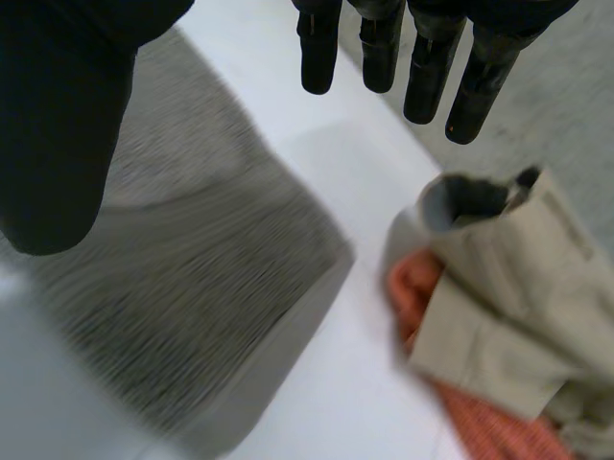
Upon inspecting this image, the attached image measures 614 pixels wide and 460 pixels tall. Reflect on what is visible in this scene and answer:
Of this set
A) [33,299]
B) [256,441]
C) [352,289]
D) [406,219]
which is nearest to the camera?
[33,299]

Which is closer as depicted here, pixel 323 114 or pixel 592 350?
pixel 592 350

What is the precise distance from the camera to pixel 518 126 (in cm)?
55.4

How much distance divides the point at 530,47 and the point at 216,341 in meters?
0.57

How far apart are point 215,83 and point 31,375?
257 millimetres

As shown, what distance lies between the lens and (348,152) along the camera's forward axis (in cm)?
43.1

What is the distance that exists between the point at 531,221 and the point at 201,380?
0.20 metres

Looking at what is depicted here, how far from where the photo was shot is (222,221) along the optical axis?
0.780ft

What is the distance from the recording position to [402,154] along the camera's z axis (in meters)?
0.57

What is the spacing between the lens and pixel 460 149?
602 millimetres

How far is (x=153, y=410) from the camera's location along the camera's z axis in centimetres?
15.6

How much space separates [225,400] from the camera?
0.583 feet

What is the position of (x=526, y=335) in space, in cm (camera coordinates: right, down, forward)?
(13.1, 6.4, 22.0)

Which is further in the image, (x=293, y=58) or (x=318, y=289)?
(x=293, y=58)

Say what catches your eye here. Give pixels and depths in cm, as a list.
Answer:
- orange cloth (479, 422): 24.1 cm

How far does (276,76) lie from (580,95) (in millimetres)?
417

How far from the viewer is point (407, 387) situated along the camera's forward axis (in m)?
0.27

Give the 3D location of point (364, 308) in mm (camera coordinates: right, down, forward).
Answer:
(45, 61, 285)
